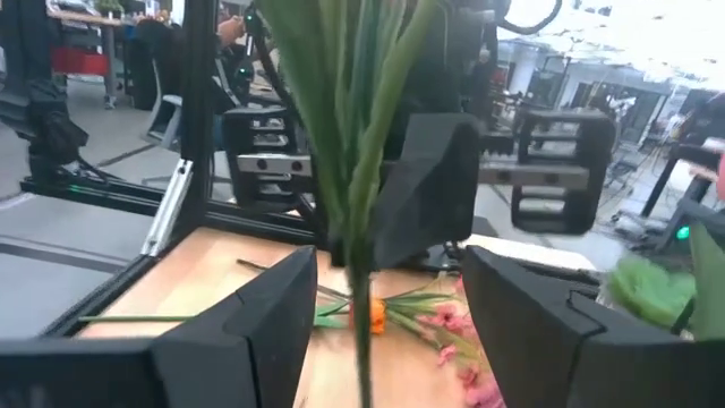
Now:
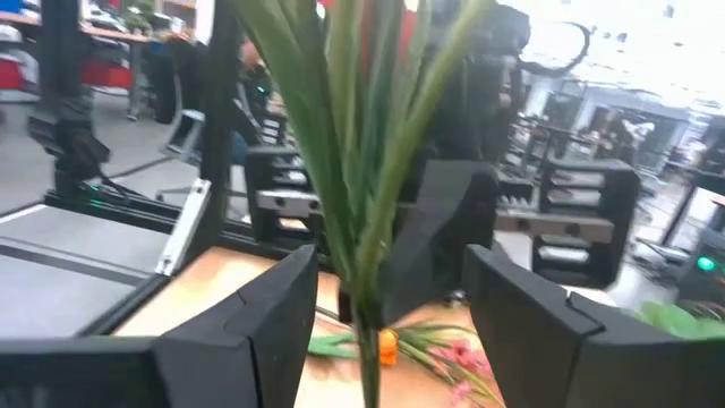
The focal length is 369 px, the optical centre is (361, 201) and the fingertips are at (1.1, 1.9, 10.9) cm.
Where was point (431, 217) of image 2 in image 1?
[415, 168]
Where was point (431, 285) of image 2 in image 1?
[418, 233]
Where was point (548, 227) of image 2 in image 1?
[528, 177]
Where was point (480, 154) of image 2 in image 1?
[462, 110]
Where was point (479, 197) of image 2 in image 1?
[463, 149]
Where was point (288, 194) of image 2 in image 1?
[269, 155]
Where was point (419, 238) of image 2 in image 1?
[405, 188]
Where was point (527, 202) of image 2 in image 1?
[507, 155]
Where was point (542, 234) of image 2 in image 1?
[521, 185]
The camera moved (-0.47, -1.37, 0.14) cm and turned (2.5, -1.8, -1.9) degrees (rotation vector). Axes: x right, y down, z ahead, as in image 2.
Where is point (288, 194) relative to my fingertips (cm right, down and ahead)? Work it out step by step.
Match in image 1: (269, 155)
Lens distortion: small
Corrected for the turn = (269, 155) rotated by (-2.5, 1.8, 1.9) degrees = (283, 169)
Shift in y = 169 - 194 = -25 px
Pixels from centre = 169 - 201 = -32 px
Depth = (focal length * move down - pixels from centre * move ahead) / shift = (369 * (-1.37) - (-32) * 0.14) / (-25) = (-505.53 - (-4.48)) / (-25) = -501.05 / (-25) = 20.0 cm
Right of the camera = (x - centre x) * depth / focal length = (288 - 361) * 20.0 / 369 = -4.0 cm
Down from the camera = (y - centre y) * depth / focal length = (194 - 201) * 20.0 / 369 = -0.4 cm
Offset = (right, down, depth) - fingertips = (-4.0, -0.4, 20.0) - (1.1, 1.9, 10.9) = (-5.1, -2.3, 9.1) cm
Would closing now pinch that exact spot? no
